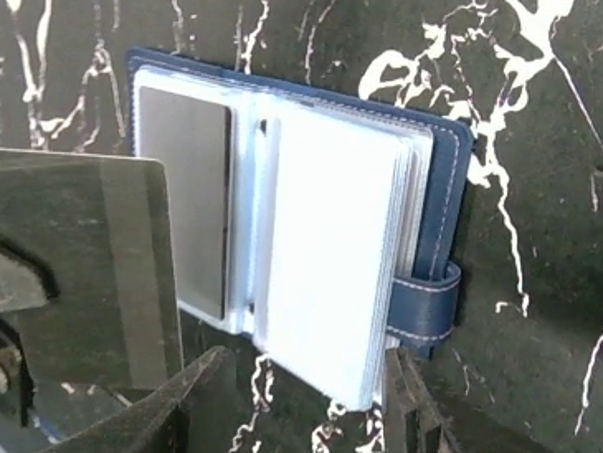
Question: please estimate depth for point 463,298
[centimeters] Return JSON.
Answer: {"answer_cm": 20.2}

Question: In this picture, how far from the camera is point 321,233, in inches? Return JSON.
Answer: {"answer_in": 8.4}

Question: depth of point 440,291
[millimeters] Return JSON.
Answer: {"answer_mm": 191}

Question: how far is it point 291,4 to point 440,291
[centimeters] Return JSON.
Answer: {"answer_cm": 10.8}

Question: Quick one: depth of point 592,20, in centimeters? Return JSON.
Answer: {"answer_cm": 16.3}

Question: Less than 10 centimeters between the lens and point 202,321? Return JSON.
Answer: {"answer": false}

